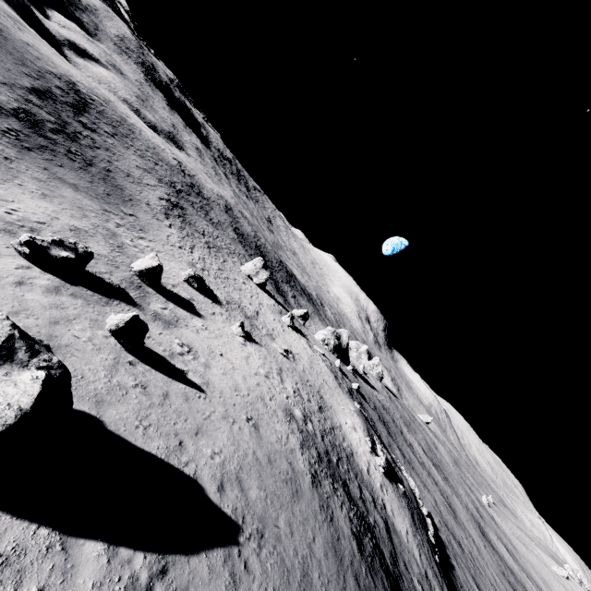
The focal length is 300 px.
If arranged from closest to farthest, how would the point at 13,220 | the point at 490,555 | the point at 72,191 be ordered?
the point at 13,220, the point at 72,191, the point at 490,555

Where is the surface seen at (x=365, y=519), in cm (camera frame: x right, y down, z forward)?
(434, 1395, 1841)

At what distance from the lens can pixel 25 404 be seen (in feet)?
18.5

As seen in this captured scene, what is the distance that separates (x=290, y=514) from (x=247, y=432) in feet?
12.8

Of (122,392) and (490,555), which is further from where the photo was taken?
(490,555)

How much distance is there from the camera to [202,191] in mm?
79375

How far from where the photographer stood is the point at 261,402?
18.9 metres

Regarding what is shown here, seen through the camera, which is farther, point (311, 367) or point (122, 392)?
point (311, 367)

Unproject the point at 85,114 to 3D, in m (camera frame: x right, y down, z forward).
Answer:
(-31.13, -26.75, 43.78)

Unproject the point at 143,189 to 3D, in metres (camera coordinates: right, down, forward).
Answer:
(-23.28, -16.20, 45.28)

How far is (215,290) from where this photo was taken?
36.7 metres

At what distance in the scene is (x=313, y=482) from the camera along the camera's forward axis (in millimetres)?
15992

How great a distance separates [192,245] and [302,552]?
43.2 metres

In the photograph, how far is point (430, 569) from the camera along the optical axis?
2395cm

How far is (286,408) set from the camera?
21547 millimetres

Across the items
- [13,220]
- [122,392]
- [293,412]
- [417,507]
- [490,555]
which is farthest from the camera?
[490,555]

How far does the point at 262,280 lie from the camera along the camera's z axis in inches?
2346

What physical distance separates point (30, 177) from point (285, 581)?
102 feet

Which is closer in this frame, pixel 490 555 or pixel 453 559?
pixel 453 559

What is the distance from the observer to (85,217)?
26.0 m

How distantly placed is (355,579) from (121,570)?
36.0 ft

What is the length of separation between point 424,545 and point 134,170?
5997 cm

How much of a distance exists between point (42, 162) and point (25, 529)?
32731mm
